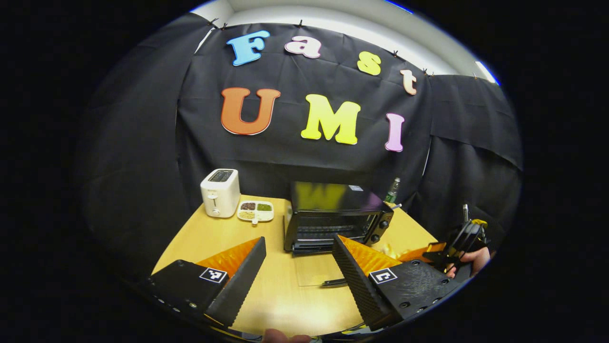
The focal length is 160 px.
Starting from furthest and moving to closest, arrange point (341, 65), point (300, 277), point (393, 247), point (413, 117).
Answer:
point (413, 117) > point (341, 65) > point (393, 247) > point (300, 277)

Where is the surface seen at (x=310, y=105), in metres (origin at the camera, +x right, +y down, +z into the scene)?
(0.040, -0.427, 0.738)

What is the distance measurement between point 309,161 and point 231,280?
0.775m

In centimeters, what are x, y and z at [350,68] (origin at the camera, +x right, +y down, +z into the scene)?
(28.8, -74.6, 67.8)

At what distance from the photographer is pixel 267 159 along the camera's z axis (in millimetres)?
772

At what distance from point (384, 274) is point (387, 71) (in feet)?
3.962

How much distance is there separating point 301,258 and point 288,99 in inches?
31.32

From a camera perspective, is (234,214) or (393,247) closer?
(393,247)

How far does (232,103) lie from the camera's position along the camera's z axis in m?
0.635

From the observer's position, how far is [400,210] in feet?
2.358

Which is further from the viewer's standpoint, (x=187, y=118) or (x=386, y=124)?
(x=386, y=124)

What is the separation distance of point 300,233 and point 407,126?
99.2 centimetres

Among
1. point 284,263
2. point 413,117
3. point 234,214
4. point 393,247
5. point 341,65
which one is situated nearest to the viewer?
point 284,263

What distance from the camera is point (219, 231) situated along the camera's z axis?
1.436ft

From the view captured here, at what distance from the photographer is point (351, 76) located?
702 millimetres

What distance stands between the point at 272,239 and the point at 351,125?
0.776m

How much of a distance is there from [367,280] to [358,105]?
3.107 ft

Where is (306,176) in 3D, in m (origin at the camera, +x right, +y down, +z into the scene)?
(0.015, 0.009, 0.836)

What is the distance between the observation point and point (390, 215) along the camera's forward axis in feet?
1.314

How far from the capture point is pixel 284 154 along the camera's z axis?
2.569 feet

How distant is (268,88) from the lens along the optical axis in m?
0.659

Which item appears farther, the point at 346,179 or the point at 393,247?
the point at 346,179

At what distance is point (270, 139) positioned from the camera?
0.748 m
